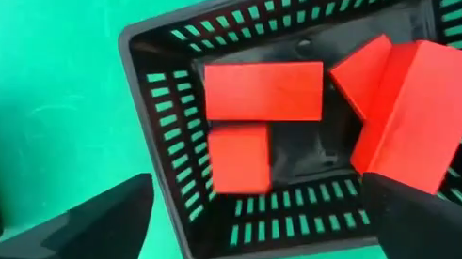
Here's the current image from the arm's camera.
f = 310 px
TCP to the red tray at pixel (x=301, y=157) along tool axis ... 7.0 cm.
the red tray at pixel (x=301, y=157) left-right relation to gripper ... Right.
